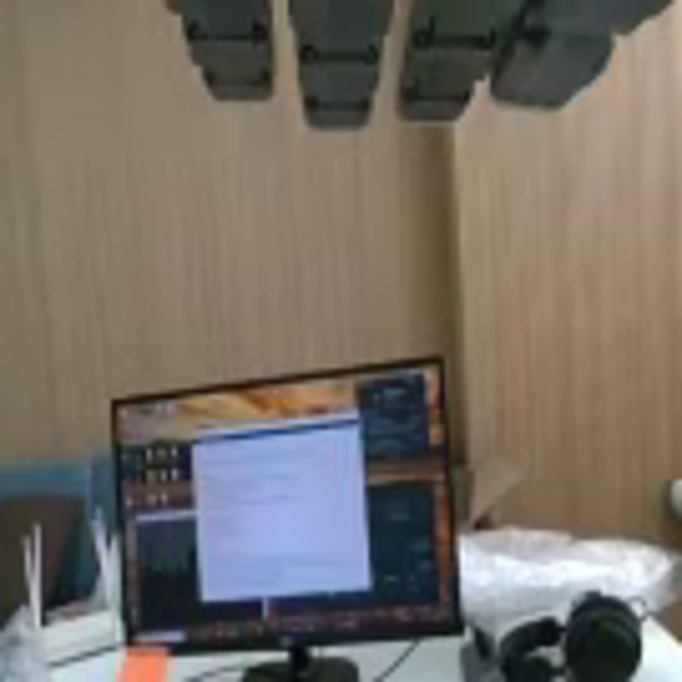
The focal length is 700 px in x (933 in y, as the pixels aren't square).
From the viewpoint of this photo, the spot at column 305, row 300 is 2.7 m away.
The distance of the spot at column 245, row 290 from the spot at column 214, row 184 is about 0.3 m.
Of the two, the spot at column 199, row 436 and the spot at column 245, row 290, the one nearest the camera is the spot at column 199, row 436.
The distance from the camera to the spot at column 214, row 184 is 2.7 m.
From the viewpoint of this photo, the spot at column 447, row 290 is 2.7 m away.
Relative to the camera, the spot at column 47, row 204 sits at a depth of 2.6 m.
The distance of the spot at column 447, row 290 from the spot at column 199, row 436 is about 1.8 m.
